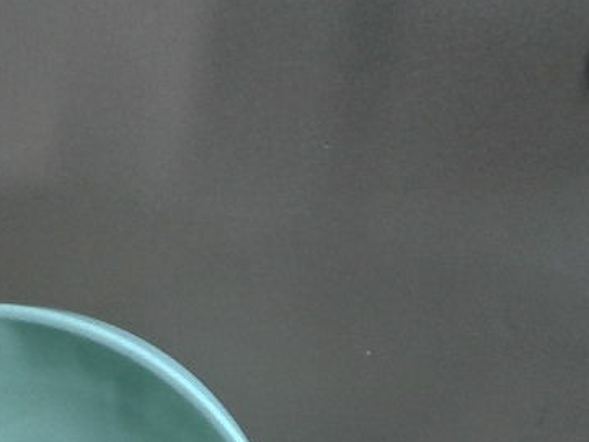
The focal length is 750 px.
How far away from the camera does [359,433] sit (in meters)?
0.21

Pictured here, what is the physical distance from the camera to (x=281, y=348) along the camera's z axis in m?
0.21

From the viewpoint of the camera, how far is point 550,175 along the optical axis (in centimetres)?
20.4

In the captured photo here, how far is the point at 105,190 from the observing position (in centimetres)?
20.4

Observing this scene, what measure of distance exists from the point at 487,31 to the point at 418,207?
1.93 inches

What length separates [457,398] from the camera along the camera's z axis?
0.21 metres

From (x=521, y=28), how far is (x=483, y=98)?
0.066 feet

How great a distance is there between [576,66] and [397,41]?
0.05 meters

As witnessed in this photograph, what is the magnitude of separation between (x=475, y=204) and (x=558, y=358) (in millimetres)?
47

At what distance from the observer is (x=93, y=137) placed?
0.20 metres

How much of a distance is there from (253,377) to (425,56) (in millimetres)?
98

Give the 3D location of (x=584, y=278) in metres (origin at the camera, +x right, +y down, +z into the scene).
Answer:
(0.076, 0.015, 0.206)

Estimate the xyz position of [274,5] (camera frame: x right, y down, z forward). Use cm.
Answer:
(-0.5, -5.7, 20.0)

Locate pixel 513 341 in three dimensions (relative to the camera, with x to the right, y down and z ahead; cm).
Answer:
(5.8, 3.2, 20.8)

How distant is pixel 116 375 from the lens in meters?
0.19

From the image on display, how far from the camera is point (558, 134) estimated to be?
0.667 ft

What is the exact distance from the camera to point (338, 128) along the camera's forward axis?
203 mm

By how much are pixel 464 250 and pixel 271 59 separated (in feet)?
0.24
